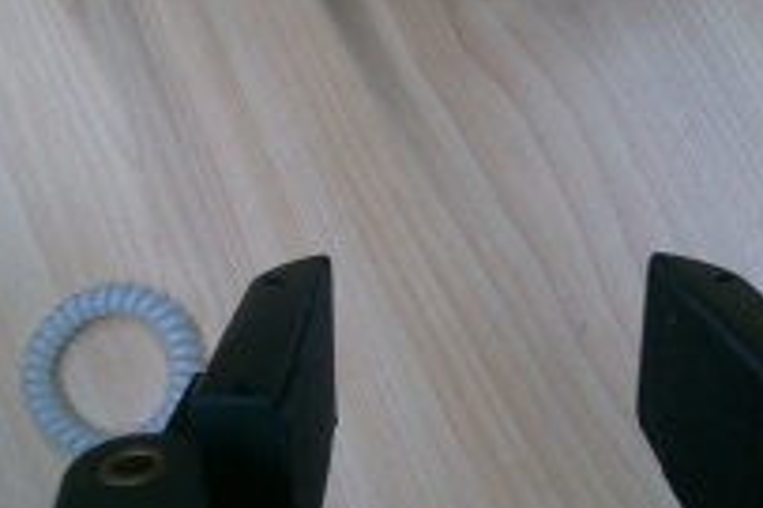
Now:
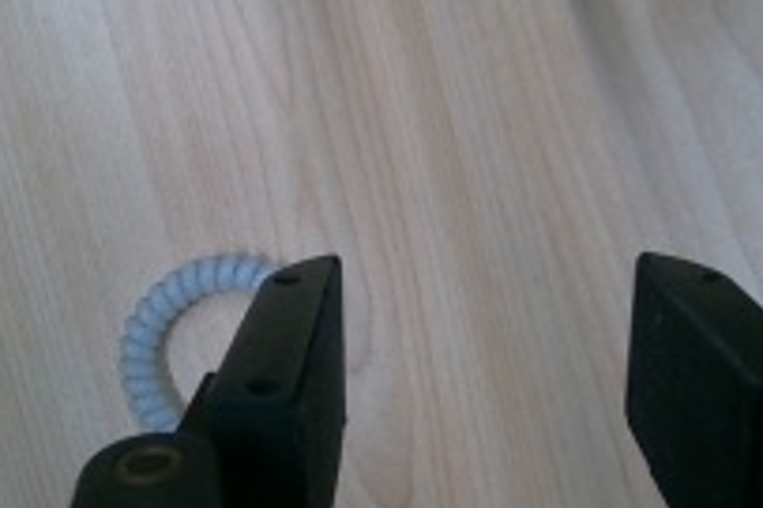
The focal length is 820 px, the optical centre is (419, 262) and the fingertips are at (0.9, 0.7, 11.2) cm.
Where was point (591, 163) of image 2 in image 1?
[386, 176]
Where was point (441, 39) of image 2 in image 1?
[253, 94]
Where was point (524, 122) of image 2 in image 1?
[327, 149]
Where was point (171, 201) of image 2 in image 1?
[52, 251]
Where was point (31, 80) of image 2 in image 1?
out of view
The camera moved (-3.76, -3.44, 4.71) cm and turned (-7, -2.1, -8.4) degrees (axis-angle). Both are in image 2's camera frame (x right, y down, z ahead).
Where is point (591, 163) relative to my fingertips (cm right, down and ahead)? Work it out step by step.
Same point in image 1: (386, 176)
Lens distortion: small
With the camera's turn undone = (386, 176) rotated by (7, 2.1, 8.4) degrees = (436, 72)
Shift in x = 436 − 591 = -155 px
Pixels from centre = 436 − 419 = 17 px
Depth = (focal length × move right − pixels from centre × move ahead) ÷ shift = (820 × (-3.76) − 17 × 4.71) ÷ (-155) = (-3083.2 − 80.07) ÷ (-155) = -3163.27 ÷ (-155) = 20.4 cm
Right of the camera = (x − centre x) × depth ÷ focal length = (591 − 419) × 20.4 ÷ 820 = 4.3 cm
Down from the camera = (y − centre y) × depth ÷ focal length = (163 − 262) × 20.4 ÷ 820 = -2.5 cm
From the fingertips = (right, down, depth) − fingertips = (4.3, -2.5, 20.4) − (0.9, 0.7, 11.2) = (3.4, -3.2, 9.2) cm
Would the fingertips close on that exact spot? no
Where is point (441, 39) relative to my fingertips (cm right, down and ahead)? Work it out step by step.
Same point in image 1: (253, 94)
Lens distortion: small
With the camera's turn undone = (253, 94) rotated by (7, 2.1, 8.4) degrees = (313, -33)
Shift in x = 313 − 441 = -128 px
Pixels from centre = 313 − 419 = -106 px
Depth = (focal length × move right − pixels from centre × move ahead) ÷ shift = (820 × (-3.76) − (-106) × 4.71) ÷ (-128) = (-3083.2 − (-499.26)) ÷ (-128) = -2583.94 ÷ (-128) = 20.2 cm
Right of the camera = (x − centre x) × depth ÷ focal length = (441 − 419) × 20.2 ÷ 820 = 0.5 cm
Down from the camera = (y − centre y) × depth ÷ focal length = (39 − 262) × 20.2 ÷ 820 = -5.5 cm
From the fingertips = (right, down, depth) − fingertips = (0.5, -5.5, 20.2) − (0.9, 0.7, 11.2) = (-0.4, -6.2, 9.0) cm
Would the fingertips close on that exact spot? no
